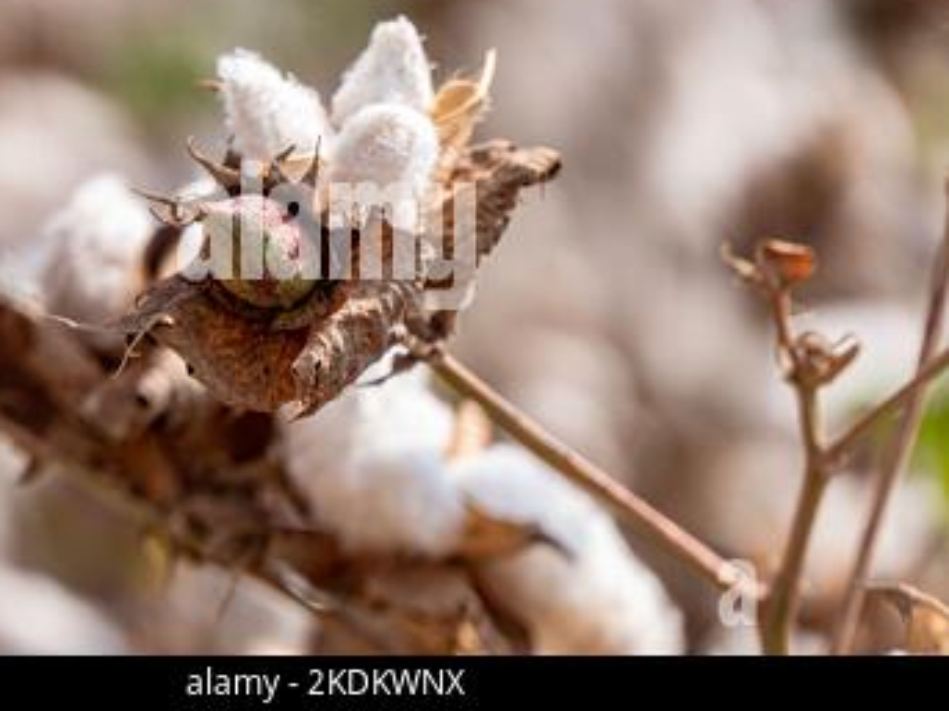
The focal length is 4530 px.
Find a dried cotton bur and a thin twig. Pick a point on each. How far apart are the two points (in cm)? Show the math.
Dried cotton bur: pixel (333, 225), depth ≈ 78.1 cm
Thin twig: pixel (809, 488), depth ≈ 85.8 cm
Gap in the image plane ≈ 10.3 cm
Depth gap = 85.8 - 78.1 = 7.7 cm
Total distance = √(gap in the image plane² + depth gap²) = √(10.3² + 7.7²) = 12.9 cm
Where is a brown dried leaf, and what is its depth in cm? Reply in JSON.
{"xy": [266, 347], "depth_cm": 77.1}
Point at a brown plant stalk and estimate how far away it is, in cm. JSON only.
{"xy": [590, 477], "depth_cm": 84.2}
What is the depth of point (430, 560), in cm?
91.7
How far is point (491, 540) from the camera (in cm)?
91.7
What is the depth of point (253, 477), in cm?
91.0
